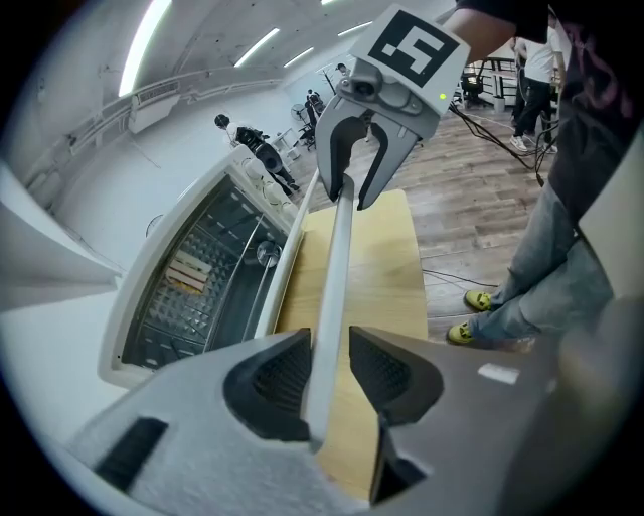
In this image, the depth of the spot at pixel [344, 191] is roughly 6.6 inches.
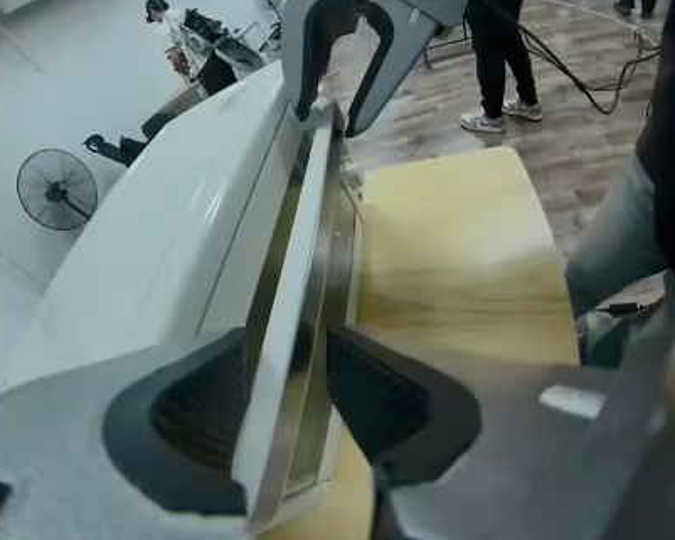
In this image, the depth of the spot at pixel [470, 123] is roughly 50.6 inches.
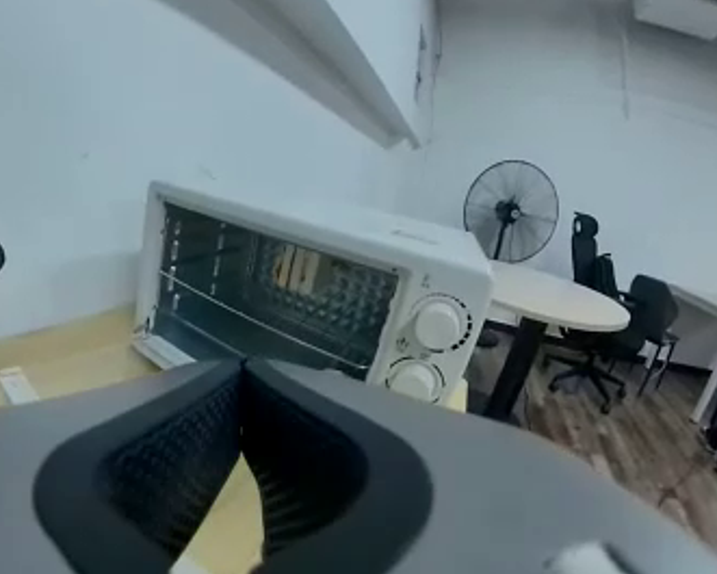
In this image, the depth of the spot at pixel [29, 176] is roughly 11.0 inches.
